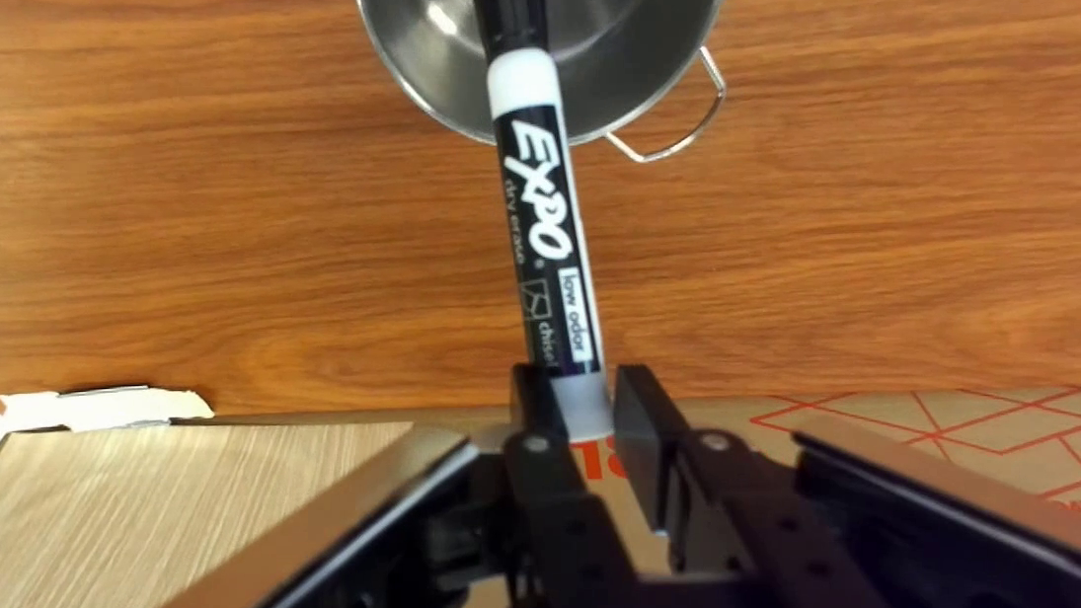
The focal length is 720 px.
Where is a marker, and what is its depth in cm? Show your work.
Position in the image: (525, 93)
Edges: (507, 210), (575, 199)
Apparent size = sqrt((575 - 507)^2 + (210 - 199)^2) = 69 px
Real size ≈ 1.6 cm
Distance = focal length * real size / apparent size = 720 * 1.6 / 69 = 16.7 cm
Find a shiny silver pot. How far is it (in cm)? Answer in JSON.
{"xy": [630, 19], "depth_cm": 24.6}
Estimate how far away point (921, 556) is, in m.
0.109
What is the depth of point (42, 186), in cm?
31.5
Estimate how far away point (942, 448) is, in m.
0.333
